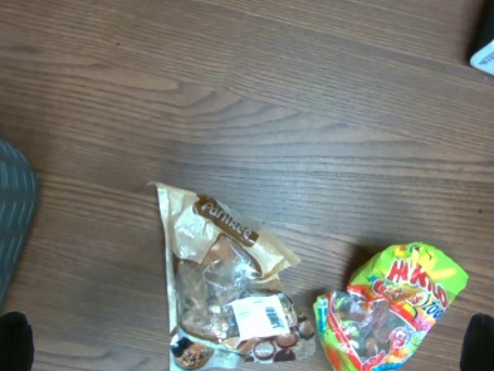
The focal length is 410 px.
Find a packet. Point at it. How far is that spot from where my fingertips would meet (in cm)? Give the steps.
Where the fingertips would meet: pixel (238, 337), depth ≈ 9.5 cm
Packet: pixel (375, 318), depth ≈ 40.1 cm
Forward = object depth - fingertip depth = 40.1 - 9.5 = 30.6 cm
Right of the fingertips ≈ 13.2 cm
Down from the fingertips ≈ 9.1 cm
Straight-line distance = sqrt(forward^2 + right^2 + down^2) = sqrt(30.6^2 + 13.2^2 + 9.1^2) = 34.5 cm
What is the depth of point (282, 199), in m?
0.435
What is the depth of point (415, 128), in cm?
45.1
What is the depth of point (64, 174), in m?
0.414
